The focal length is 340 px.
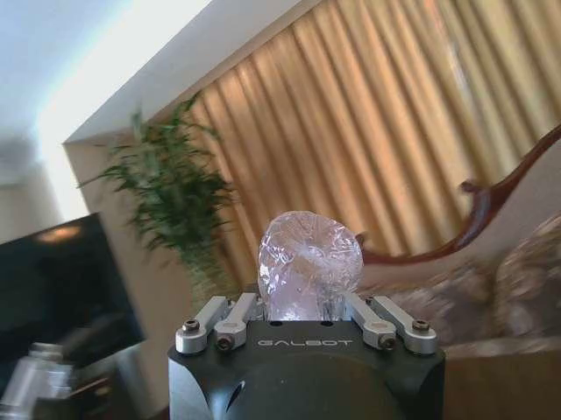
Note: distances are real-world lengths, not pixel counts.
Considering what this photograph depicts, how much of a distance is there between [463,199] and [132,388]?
2.600 meters

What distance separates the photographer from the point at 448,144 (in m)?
1.967

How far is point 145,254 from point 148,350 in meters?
0.746

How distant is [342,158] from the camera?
91.56 inches

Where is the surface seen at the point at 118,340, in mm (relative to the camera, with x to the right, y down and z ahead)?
(-1047, 855, 2251)

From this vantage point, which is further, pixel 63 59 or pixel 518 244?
pixel 63 59

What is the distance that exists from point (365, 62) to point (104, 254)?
212.7cm

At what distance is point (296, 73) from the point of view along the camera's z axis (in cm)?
238.2

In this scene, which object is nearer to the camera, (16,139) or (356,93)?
(356,93)

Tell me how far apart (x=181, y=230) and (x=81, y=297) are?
819 millimetres

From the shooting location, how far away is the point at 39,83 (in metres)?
2.119

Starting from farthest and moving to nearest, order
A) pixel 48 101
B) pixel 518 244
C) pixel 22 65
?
1. pixel 48 101
2. pixel 22 65
3. pixel 518 244

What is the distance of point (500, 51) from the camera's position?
1.822 meters

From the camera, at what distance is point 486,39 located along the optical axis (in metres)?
1.838

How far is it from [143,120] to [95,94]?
520 millimetres

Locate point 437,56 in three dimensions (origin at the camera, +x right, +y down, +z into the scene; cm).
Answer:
(91.7, -89.0, 193.9)

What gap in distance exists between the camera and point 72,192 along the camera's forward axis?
2586 millimetres

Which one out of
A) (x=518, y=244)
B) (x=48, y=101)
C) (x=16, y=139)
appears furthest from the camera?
(x=16, y=139)

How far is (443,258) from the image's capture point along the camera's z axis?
155.2cm

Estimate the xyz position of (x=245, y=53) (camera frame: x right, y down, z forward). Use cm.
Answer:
(-22.7, -115.6, 248.6)

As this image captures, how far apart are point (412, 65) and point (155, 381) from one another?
9.181 feet

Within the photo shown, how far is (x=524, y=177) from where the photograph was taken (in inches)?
55.38

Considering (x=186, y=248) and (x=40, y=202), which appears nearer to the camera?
(x=186, y=248)
